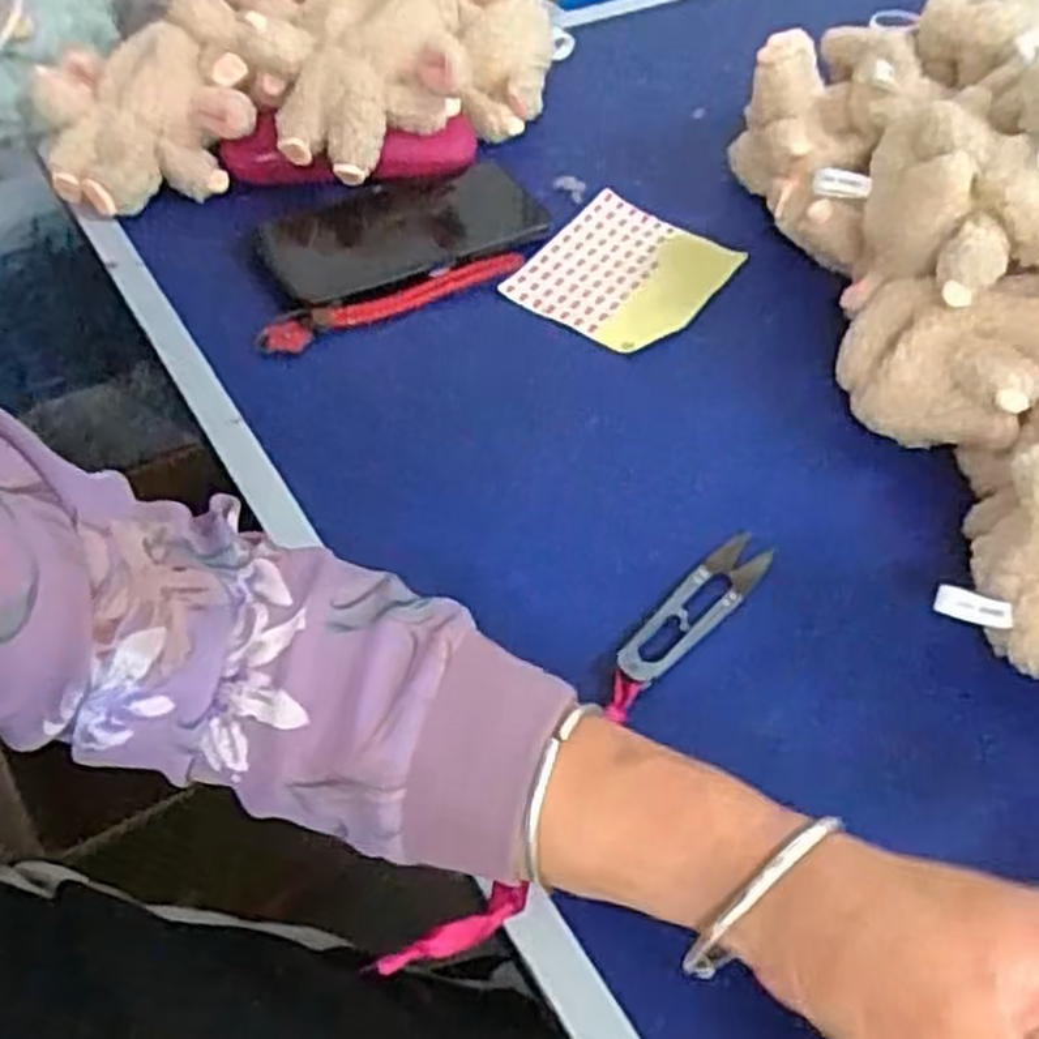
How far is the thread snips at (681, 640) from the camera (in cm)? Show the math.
Edges: (604, 712), (768, 549)
Physical size ~ 10.0 cm
Apparent size = sqrt((768 - 604)**2 + (712 - 549)**2) = 231 px
Focal length ~ 1010 px
Distance from the camera = focal length * physical size / apparent size = 1010 * 10.0 / 231 = 43.7 cm
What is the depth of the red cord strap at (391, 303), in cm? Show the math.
Edges: (259, 345), (524, 257)
Physical size ~ 15.4 cm
Apparent size = sqrt((524 - 259)**2 + (345 - 257)**2) = 279 px
Distance from the camera = focal length * physical size / apparent size = 1010 * 15.4 / 279 = 55.7 cm
